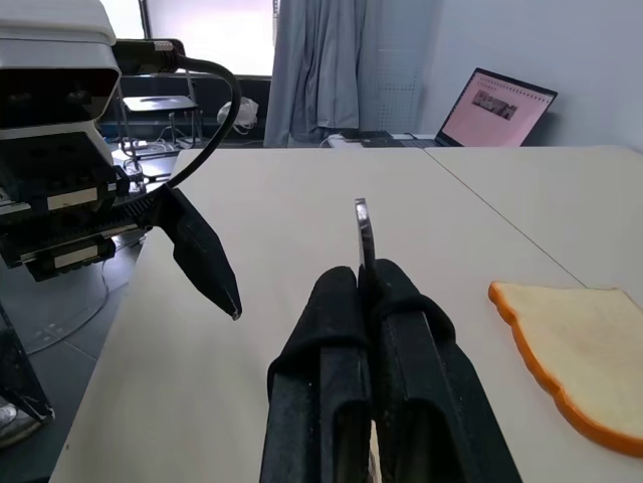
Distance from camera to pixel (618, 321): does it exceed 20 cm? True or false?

True.

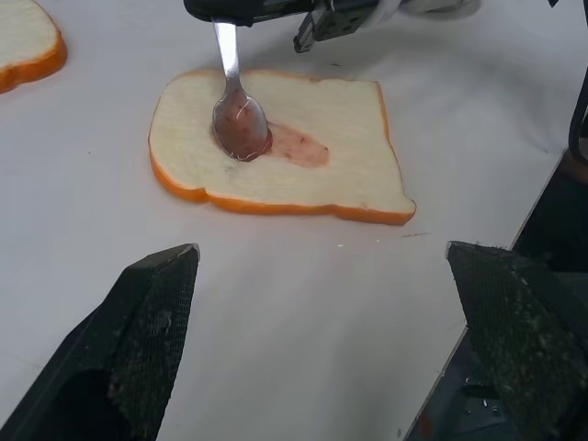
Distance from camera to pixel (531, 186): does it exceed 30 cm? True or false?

False.

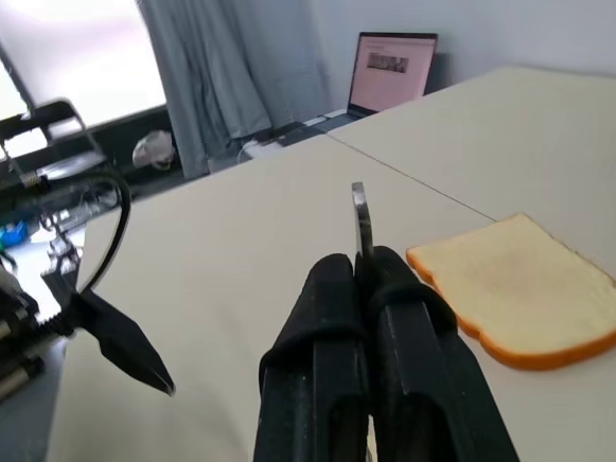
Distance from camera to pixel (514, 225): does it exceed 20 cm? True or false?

True.

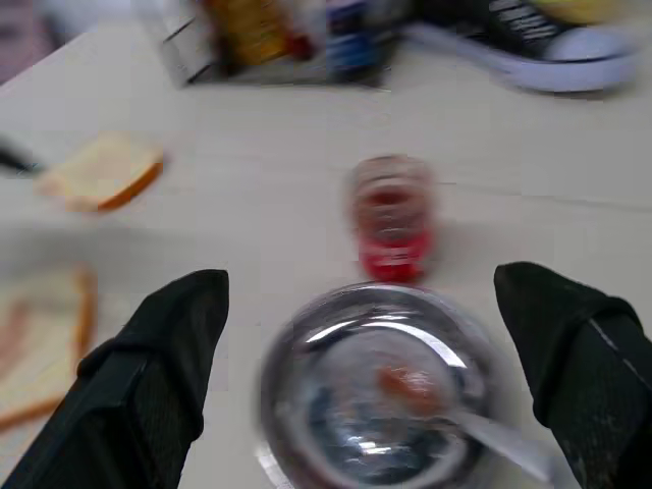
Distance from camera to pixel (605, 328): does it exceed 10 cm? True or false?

False.

